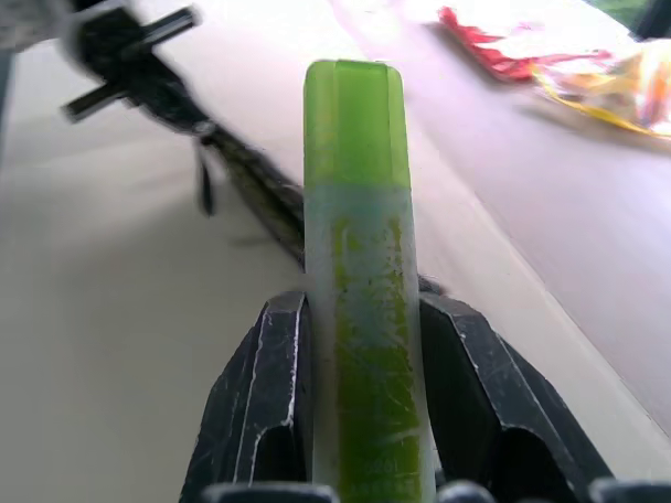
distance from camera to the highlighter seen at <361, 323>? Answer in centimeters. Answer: About 8.7 cm.
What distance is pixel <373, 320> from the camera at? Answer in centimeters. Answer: About 8.7 cm.
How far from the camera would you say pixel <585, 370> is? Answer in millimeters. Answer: About 267 mm.
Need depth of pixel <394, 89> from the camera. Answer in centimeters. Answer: About 10.7 cm.
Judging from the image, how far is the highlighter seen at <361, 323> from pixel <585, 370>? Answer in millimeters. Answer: About 241 mm.
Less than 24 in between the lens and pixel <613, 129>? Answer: Yes.
